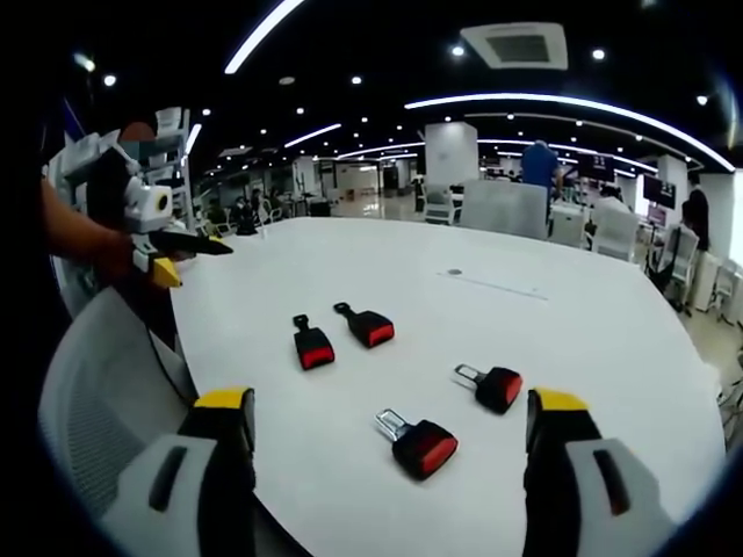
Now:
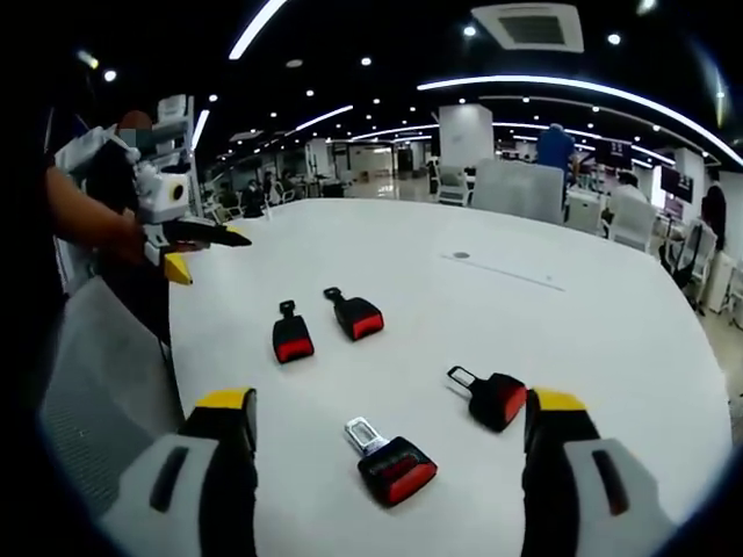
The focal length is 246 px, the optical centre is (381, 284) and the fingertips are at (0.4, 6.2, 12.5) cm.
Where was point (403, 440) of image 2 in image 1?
[427, 422]
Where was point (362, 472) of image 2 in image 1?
[395, 452]
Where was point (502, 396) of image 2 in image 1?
[502, 385]
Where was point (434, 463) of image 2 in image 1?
[455, 438]
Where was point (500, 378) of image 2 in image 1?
[499, 371]
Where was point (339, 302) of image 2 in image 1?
[350, 315]
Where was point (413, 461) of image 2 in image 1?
[439, 437]
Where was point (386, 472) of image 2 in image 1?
[417, 448]
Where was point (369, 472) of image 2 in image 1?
[401, 451]
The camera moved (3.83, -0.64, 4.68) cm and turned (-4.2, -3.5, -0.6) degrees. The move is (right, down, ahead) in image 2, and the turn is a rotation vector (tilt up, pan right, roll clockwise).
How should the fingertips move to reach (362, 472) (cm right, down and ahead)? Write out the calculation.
Match in image 1: (395, 452)
Lens distortion: too large to triangulate
Depth ≈ 14.8 cm
Right of the camera ≈ -1.4 cm
Down from the camera ≈ 14.6 cm
From the fingertips = (right, down, depth) - fingertips = (-1.4, 14.6, 14.8) - (0.4, 6.2, 12.5) = (-1.8, 8.4, 2.3) cm
Would the fingertips close on that exact spot? no
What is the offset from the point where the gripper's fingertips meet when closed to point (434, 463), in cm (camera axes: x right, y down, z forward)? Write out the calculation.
Match in image 1: (455, 438)
Lens distortion: too large to triangulate
Depth ≈ 15.0 cm
Right of the camera ≈ 4.1 cm
Down from the camera ≈ 14.0 cm
From the fingertips = (right, down, depth) - fingertips = (4.1, 14.0, 15.0) - (0.4, 6.2, 12.5) = (3.7, 7.8, 2.5) cm
Would the fingertips close on that exact spot? no
